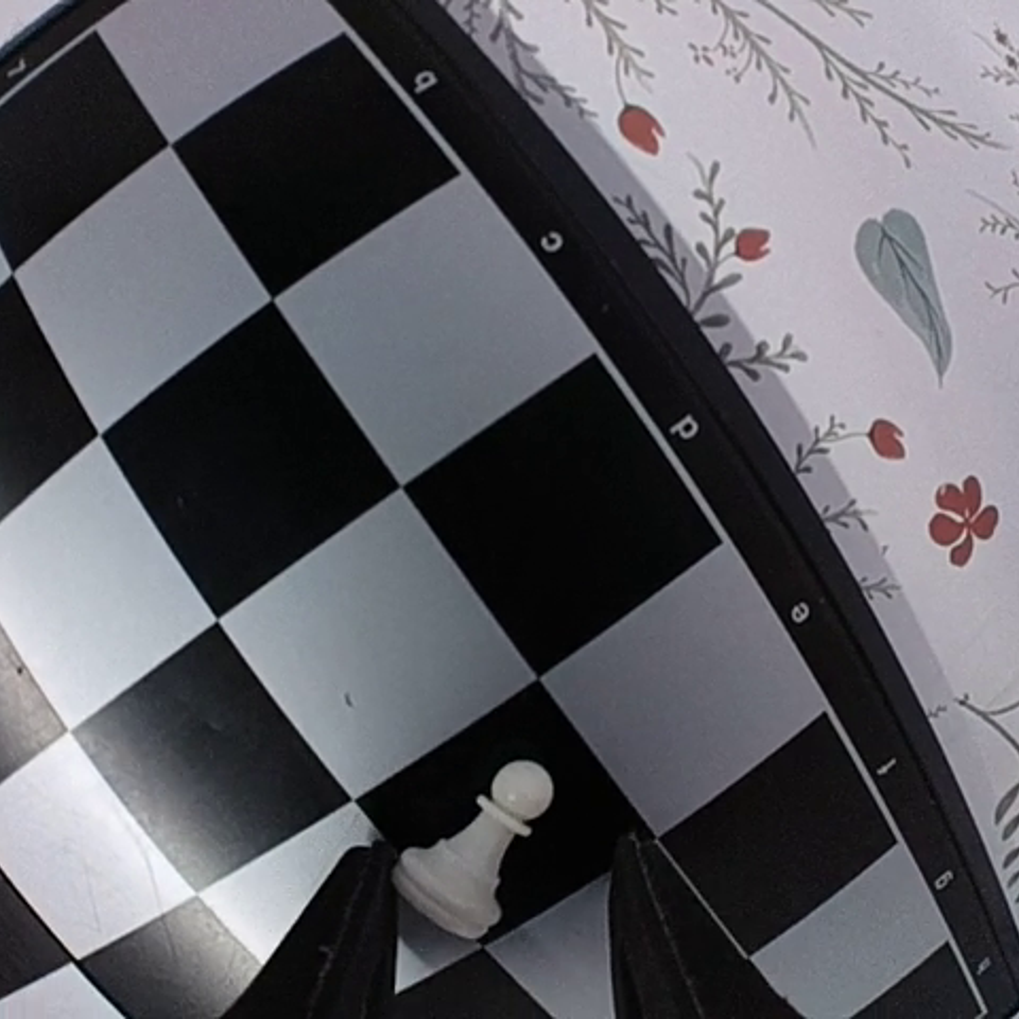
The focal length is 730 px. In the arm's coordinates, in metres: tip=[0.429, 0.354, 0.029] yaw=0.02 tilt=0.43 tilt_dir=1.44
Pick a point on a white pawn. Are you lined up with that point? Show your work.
White pawn: pixel (448, 879)
Where the gripper would land: (500, 871)
Gap right in the picture: about -0.007 m
Gap up in the picture: about 0.000 m
Picture right, in the arm's axes = (cos(yaw), sin(yaw)) = (cos(0.02), sin(0.02)) = (1.000, 0.020)
Picture up, in the arm's axes = (-sin(yaw), cos(yaw)) = (-0.020, 1.000)
Move = gap right * picture right + gap up * picture up = -0.007 * (1.000, 0.020) + 0.000 * (-0.020, 1.000) = (-0.007, 0.000) m
New position = tip + move = (0.429, 0.354) + (-0.007, 0.000) = (0.422, 0.354) m
Distance to move = sqrt((-0.007)^2 + 0.000^2) = 0.007 m
Lined up (within 0.02 m)? 0.007 < 0.02, so yes
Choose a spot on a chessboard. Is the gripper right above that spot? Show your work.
Chessboard: pixel (268, 487)
Where the gripper would land: (500, 871)
Gap right in the picture: about -0.029 m
Gap up in the picture: about 0.056 m
Picture right, in the arm's axes = (cos(yaw), sin(yaw)) = (cos(0.02), sin(0.02)) = (1.000, 0.020)
Picture up, in the arm's axes = (-sin(yaw), cos(yaw)) = (-0.020, 1.000)
Move = gap right * picture right + gap up * picture up = -0.029 * (1.000, 0.020) + 0.056 * (-0.020, 1.000) = (-0.030, 0.055) m
New position = tip + move = (0.429, 0.354) + (-0.030, 0.055) = (0.399, 0.409) m
Distance to move = sqrt((-0.030)^2 + 0.055^2) = 0.063 m
Lined up (within 0.02 m)? 0.063 >= 0.02, so no
